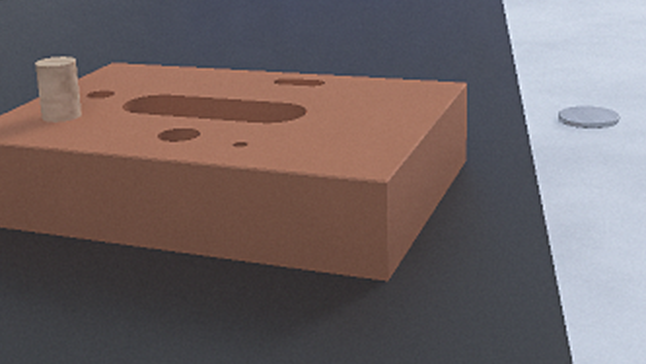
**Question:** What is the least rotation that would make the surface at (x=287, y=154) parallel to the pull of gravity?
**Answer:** ~90 degrees.

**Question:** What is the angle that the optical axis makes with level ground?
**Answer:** ~21 degrees.

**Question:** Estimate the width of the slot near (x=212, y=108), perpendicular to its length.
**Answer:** ~0.8 inches.

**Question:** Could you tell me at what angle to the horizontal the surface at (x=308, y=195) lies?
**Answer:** ~90 degrees.

